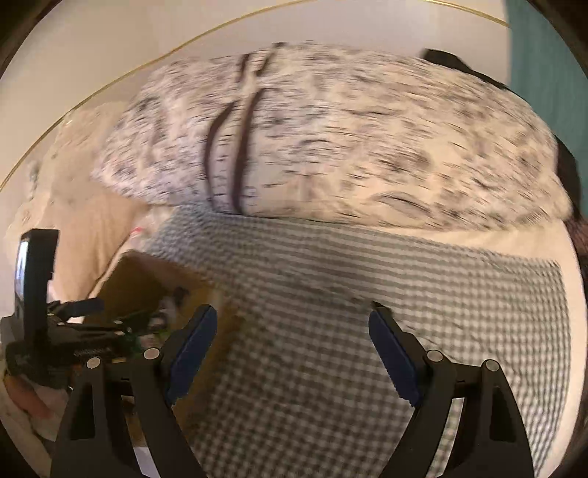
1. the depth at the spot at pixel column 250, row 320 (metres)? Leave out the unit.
0.368
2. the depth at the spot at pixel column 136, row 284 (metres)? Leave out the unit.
0.371
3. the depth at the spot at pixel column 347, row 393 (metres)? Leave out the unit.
0.264
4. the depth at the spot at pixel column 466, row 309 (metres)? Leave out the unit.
0.288
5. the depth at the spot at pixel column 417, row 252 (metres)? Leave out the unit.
0.377
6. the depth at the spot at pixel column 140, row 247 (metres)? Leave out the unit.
0.545
